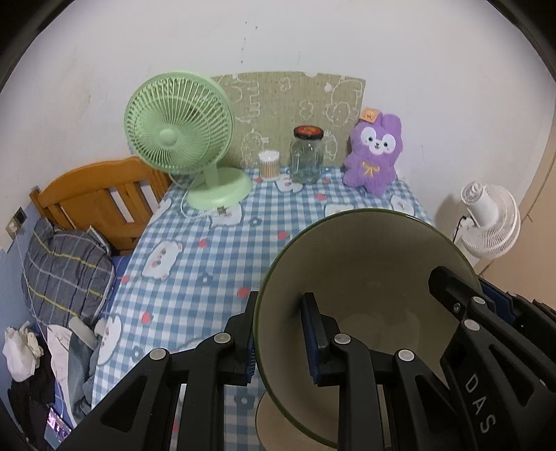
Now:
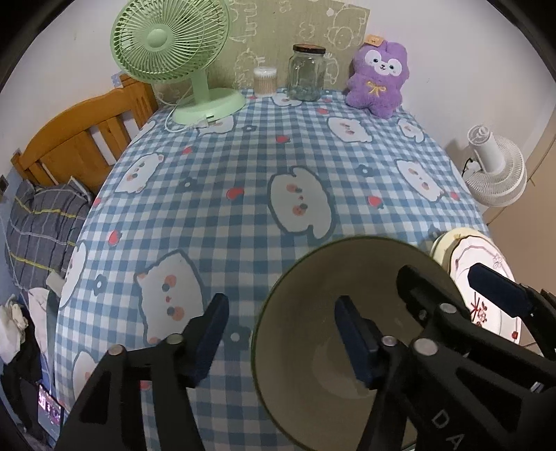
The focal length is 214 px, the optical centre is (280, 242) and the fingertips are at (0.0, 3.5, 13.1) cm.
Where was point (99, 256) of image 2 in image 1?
[134, 331]
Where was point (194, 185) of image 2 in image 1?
[211, 281]
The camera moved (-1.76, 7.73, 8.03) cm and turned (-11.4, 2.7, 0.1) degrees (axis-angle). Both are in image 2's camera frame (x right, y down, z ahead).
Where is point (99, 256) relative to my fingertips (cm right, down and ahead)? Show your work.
Same point in image 1: (134, 331)
Lens distortion: too large to triangulate
Estimated depth: about 21.3 cm
Right of the camera: about -24.7 cm
Down from the camera: about 2.0 cm
Offset = (right, down, depth) - fingertips = (-24.7, 2.0, 21.3) - (0.0, 3.5, 13.1) = (-24.7, -1.5, 8.2) cm
Between the fingers? no
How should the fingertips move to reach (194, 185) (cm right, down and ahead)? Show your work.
Same point in image 1: (211, 281)
Lens distortion: too large to triangulate
Estimated depth: about 27.2 cm
Right of the camera: about -11.9 cm
Down from the camera: about -7.8 cm
Offset = (right, down, depth) - fingertips = (-11.9, -7.8, 27.2) - (0.0, 3.5, 13.1) = (-11.9, -11.3, 14.1) cm
Between the fingers? no
